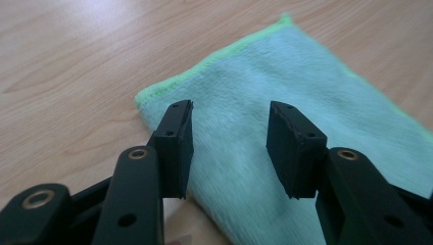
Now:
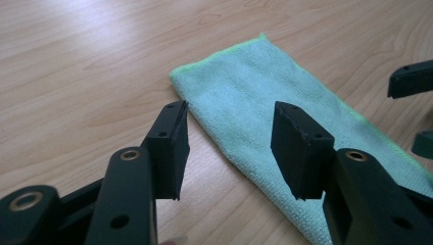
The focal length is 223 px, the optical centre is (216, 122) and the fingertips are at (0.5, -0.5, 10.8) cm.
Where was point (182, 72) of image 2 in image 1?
[155, 96]
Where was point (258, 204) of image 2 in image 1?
out of view
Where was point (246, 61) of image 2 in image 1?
[261, 66]
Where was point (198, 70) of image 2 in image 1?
[182, 90]
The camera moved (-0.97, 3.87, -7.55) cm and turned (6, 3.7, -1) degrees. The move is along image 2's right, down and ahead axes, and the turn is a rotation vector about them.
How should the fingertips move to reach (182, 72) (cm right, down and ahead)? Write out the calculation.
Match in image 1: (155, 96)
Lens distortion: small
Without the rotation = (155, 96) rotated by (-6, -3.7, 1) degrees = (140, 118)
Parallax in y = 118 − 72 = 46 px
Pixels from centre = 118 − 122 = -4 px
Depth = (focal length × move down − pixels from centre × move ahead) / parallax = (223 × 3.87 − (-4) × (-7.55)) / 46 = (863.01 − 30.2) / 46 = 832.81 / 46 = 18.1 cm
Right of the camera = (x − centre x) × depth / focal length = (182 − 216) × 18.1 / 223 = -2.8 cm
Down from the camera = (y − centre y) × depth / focal length = (72 − 122) × 18.1 / 223 = -4.1 cm
From the fingertips = (right, down, depth) − fingertips = (-2.8, -4.1, 18.1) − (0.5, -0.5, 10.8) = (-3.3, -3.6, 7.3) cm
Between the fingers? no
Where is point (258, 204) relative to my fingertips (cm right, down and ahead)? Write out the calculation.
Match in image 1: out of view, so can't triangulate
Estimated depth ≈ 15.2 cm
Right of the camera = (x − centre x) × depth / focal length = (258 − 216) × 15.2 / 223 = 2.9 cm
Down from the camera = (y − centre y) × depth / focal length = (204 − 122) × 15.2 / 223 = 5.6 cm
From the fingertips = (right, down, depth) − fingertips = (2.9, 5.6, 15.2) − (0.5, -0.5, 10.8) = (2.4, 6.1, 4.4) cm
Between the fingers? no
